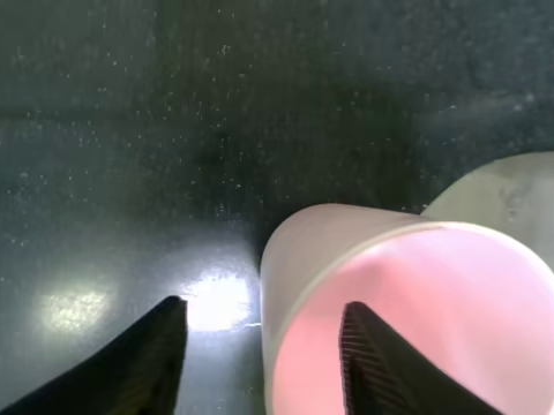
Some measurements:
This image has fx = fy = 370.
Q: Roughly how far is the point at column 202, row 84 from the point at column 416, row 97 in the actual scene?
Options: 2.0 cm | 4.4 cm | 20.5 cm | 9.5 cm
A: 9.5 cm
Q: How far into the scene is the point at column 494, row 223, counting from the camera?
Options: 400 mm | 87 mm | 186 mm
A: 186 mm
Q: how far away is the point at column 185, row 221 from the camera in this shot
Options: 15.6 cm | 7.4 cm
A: 15.6 cm
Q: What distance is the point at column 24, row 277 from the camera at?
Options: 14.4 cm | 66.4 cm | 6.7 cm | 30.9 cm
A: 14.4 cm
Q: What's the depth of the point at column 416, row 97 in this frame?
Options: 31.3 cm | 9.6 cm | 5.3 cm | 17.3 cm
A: 17.3 cm
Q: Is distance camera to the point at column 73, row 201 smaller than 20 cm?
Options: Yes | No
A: Yes
